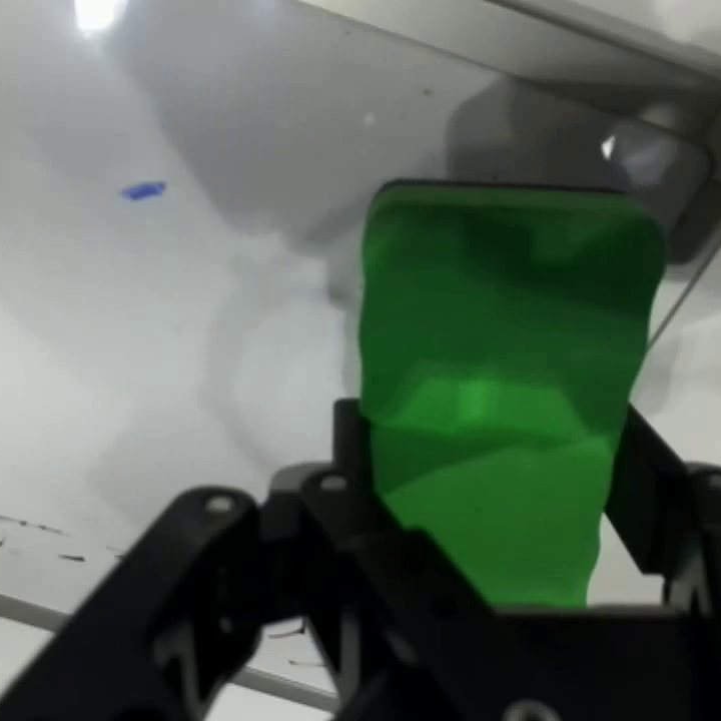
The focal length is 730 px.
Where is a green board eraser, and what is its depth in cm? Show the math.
Pixel: (499, 321)
Edges: (362, 389), (627, 402)
Apparent size = sqrt((627 - 362)**2 + (402 - 389)**2) = 265 px
Physical size ~ 5.3 cm
Distance = focal length * physical size / apparent size = 730 * 5.3 / 265 = 14.6 cm
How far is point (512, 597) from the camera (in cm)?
16.5
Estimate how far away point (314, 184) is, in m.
0.19
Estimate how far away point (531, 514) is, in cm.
15.6
